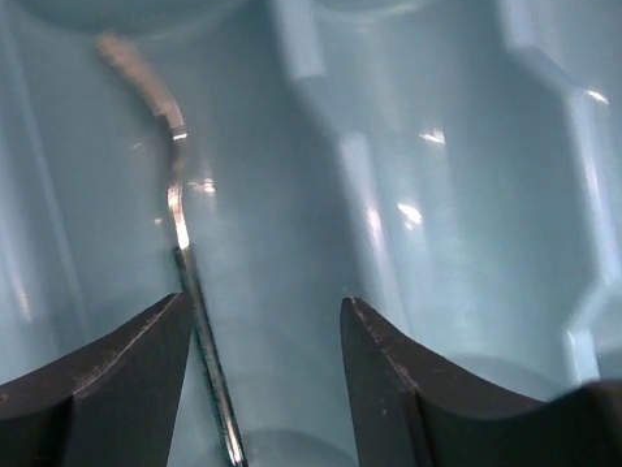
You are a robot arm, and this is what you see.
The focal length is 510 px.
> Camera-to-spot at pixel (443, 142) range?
The camera is 11.1 inches from the spot at pixel (443, 142).
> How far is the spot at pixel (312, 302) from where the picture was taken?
9.2 inches or so.
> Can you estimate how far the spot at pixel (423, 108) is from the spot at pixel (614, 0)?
Just about 5.9 inches.
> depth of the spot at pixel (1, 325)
It's 5.2 inches away.
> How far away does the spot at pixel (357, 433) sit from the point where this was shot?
Roughly 5.0 inches.
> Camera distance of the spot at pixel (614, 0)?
It's roughly 12.6 inches from the lens.
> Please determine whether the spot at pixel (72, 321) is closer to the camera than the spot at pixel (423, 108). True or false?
True
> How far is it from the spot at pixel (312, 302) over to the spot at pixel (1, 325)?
The distance is about 5.2 inches.
